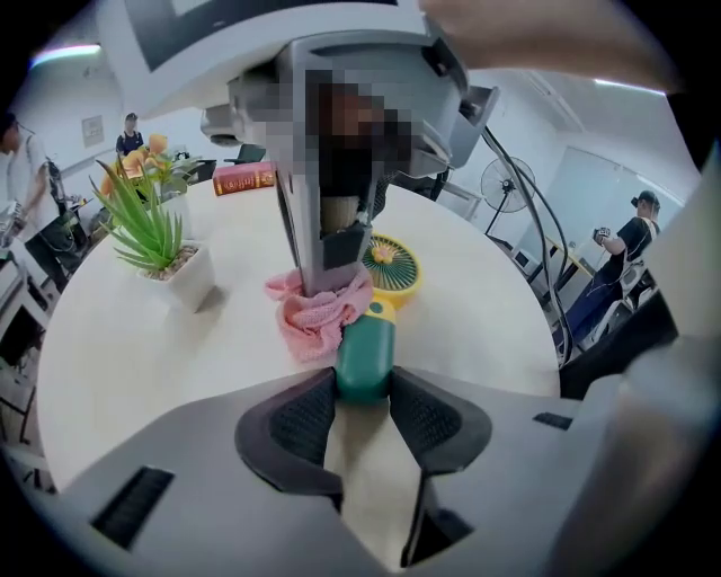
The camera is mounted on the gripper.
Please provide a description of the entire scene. A gripper with dark, textured jaws reaches over a pale round table, where another grey device holds a pink cloth beside a yellow and green handheld fan. A potted succulent, some orange flowers and a red book also rest on the table. Several people, chairs and a standing fan are visible in the surrounding white-walled room.
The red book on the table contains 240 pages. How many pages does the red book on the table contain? The red book contains 240 pages.
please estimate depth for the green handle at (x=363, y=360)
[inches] 3.9
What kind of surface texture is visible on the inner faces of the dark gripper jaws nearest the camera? A fine raised, bumpy texture
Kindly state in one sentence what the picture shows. The picture shows a wide-angle view of grey gripping devices handling objects on a round table in a room with several people.
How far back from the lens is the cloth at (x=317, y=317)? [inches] 3.9
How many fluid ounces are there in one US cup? Eight fluid ounces
